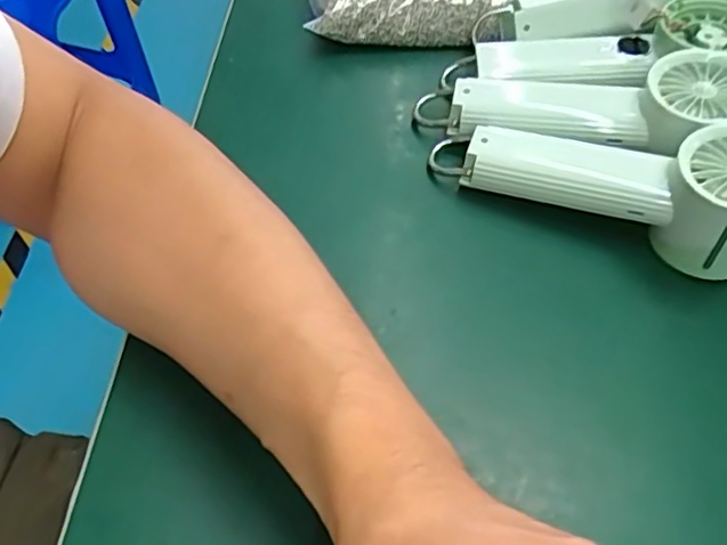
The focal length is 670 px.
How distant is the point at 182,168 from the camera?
0.296 metres

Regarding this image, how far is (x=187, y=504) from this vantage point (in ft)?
0.957

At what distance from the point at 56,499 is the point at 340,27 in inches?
14.46

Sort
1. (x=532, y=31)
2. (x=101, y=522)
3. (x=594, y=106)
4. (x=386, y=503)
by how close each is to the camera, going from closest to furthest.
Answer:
(x=386, y=503)
(x=101, y=522)
(x=594, y=106)
(x=532, y=31)

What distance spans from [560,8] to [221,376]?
0.365 m

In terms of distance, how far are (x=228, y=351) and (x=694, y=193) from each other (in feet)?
0.843

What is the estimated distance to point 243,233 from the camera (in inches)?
10.98

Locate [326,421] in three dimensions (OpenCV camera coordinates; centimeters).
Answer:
(-1.2, 5.0, 22.3)

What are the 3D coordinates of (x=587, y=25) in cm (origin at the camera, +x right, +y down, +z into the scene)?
(15.0, -16.6, 46.7)

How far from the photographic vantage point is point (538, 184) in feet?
1.296

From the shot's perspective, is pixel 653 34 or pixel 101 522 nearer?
pixel 101 522

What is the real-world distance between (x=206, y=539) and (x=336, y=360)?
4.51 inches

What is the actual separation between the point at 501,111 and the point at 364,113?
0.097 meters

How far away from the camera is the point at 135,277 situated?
27.7 centimetres

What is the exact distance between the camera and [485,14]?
1.605 feet

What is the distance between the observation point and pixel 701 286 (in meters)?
0.393

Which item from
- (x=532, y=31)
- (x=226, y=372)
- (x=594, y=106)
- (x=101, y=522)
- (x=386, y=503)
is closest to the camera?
(x=386, y=503)

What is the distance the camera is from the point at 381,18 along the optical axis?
0.481 m

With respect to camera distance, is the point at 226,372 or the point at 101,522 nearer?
the point at 226,372

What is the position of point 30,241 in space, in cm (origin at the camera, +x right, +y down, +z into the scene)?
(-66.2, -6.2, 131.9)

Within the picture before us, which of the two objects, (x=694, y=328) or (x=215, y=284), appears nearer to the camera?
(x=215, y=284)

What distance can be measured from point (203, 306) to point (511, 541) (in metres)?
0.149

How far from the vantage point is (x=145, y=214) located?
11.12 inches
